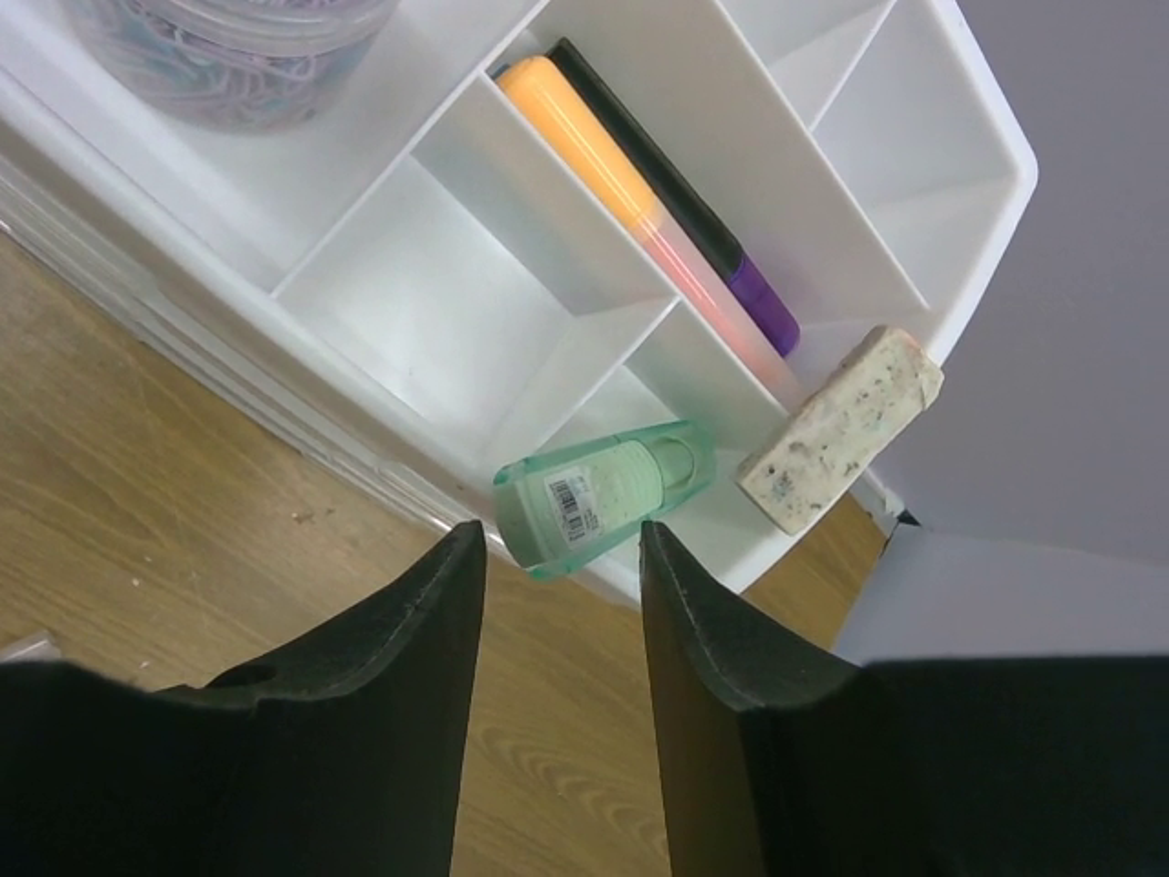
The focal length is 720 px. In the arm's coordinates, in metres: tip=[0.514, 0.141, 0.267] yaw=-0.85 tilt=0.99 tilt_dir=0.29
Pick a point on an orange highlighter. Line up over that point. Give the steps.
Orange highlighter: at (534, 83)
Going straight down, the gripper lands at: (556, 536)
Gap right in the image ≈ -0.005 m
Gap up in the image ≈ 0.093 m
Image right, in the arm's axes = (cos(yaw), sin(yaw)) = (cos(-0.85), sin(-0.85)) = (0.660, -0.751)
Image up, in the arm's axes = (-sin(yaw), cos(yaw)) = (0.751, 0.660)
Move = gap right × image right + gap up × image up = -0.005 × (0.660, -0.751) + 0.093 × (0.751, 0.660) = (0.067, 0.065) m
Goal = tip + move = (0.514, 0.141) + (0.067, 0.065) = (0.581, 0.206) m
Distance to move = √(0.067² + 0.065²) = 0.093 m
Lined up to begin with (within 0.02 m)? 0.093 ≥ 0.02, so no
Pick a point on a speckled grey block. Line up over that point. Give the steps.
Speckled grey block: at (886, 382)
Going straight down, the gripper lands at: (556, 536)
Gap right in the image ≈ 0.077 m
Gap up in the image ≈ 0.033 m
Image right, in the arm's axes = (cos(yaw), sin(yaw)) = (cos(-0.85), sin(-0.85)) = (0.660, -0.751)
Image up, in the arm's axes = (-sin(yaw), cos(yaw)) = (0.751, 0.660)
Move = gap right × image right + gap up × image up = 0.077 × (0.660, -0.751) + 0.033 × (0.751, 0.660) = (0.076, -0.036) m
Goal = tip + move = (0.514, 0.141) + (0.076, -0.036) = (0.590, 0.105) m
Distance to move = √(0.076² + (-0.036)²) = 0.084 m
Lined up to begin with (within 0.02 m)? 0.084 ≥ 0.02, so no
